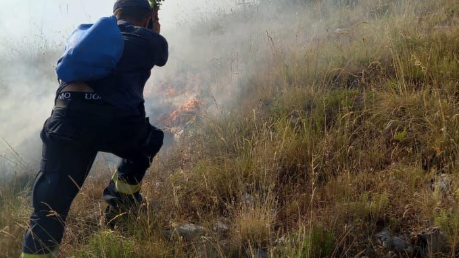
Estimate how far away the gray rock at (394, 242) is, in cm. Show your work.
Edge pixels: (376, 234), (411, 250)
Real size ≈ 21.0 cm
Apparent size = √((411 − 376)² + (250 − 234)²) = 38 px
Focal length ≈ 480 px
Depth = focal length × real size ÷ apparent size = 480 × 21.0 ÷ 38 = 265.3 cm
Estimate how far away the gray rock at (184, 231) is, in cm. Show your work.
Edge pixels: (164, 232), (204, 232)
Real size ≈ 25.7 cm
Apparent size = 204 − 164 = 40 px
Depth = focal length × real size ÷ apparent size = 480 × 25.7 ÷ 40 = 308.4 cm
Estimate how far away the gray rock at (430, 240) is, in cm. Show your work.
Edge pixels: (414, 243), (446, 243)
Real size ≈ 17.0 cm
Apparent size = 446 − 414 = 32 px
Depth = focal length × real size ÷ apparent size = 480 × 17.0 ÷ 32 = 255.0 cm
